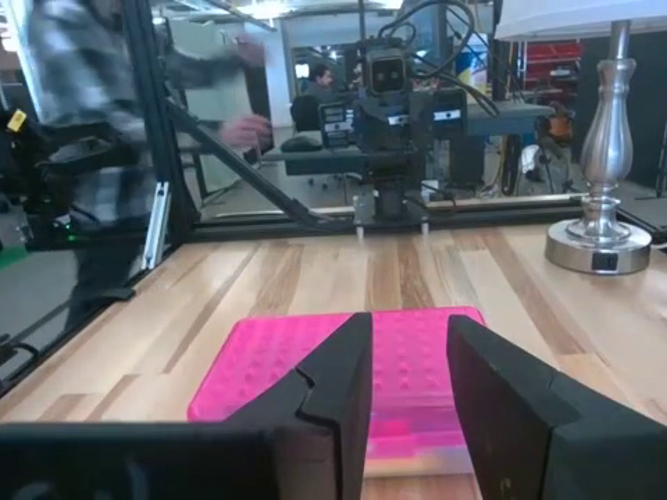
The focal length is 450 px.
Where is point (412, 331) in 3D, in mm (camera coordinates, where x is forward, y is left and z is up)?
(336, -59, -61)

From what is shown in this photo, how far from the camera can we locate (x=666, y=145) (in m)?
3.567

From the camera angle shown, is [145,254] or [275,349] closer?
[275,349]

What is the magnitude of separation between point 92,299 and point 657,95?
4377mm

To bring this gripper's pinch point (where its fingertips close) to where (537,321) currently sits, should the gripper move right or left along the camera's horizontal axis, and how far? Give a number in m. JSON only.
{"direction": "right", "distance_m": 0.190}

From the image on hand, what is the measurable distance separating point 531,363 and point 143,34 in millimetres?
759

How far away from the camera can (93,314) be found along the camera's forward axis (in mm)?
569

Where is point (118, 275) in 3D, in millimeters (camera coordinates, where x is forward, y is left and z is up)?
(692, 315, -38)

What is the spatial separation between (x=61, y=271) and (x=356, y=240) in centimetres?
47.0

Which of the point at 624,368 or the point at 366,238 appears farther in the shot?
the point at 366,238

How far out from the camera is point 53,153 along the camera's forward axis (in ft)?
2.774

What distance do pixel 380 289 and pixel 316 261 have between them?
13.7cm

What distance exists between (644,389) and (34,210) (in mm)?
914

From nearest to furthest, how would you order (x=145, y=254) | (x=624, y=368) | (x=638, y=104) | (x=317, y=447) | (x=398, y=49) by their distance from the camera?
1. (x=317, y=447)
2. (x=624, y=368)
3. (x=398, y=49)
4. (x=145, y=254)
5. (x=638, y=104)

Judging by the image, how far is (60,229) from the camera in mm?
841

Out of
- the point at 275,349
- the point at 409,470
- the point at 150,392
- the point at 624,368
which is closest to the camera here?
the point at 409,470

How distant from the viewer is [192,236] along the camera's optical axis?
31.57 inches

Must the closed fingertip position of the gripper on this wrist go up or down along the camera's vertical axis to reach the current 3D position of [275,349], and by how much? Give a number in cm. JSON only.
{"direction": "down", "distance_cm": 5.4}

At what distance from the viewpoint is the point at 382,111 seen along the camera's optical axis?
552 millimetres

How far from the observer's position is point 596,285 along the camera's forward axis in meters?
0.508

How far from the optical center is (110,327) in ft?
1.757

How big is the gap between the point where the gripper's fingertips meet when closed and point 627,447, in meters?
0.067

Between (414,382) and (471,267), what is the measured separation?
342 millimetres

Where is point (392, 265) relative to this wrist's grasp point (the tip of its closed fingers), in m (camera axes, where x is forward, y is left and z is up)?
(0.514, -0.064, -0.003)

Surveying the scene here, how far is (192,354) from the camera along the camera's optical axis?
1.505ft

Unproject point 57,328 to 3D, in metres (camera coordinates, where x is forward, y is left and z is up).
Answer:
(0.546, 0.318, -0.091)
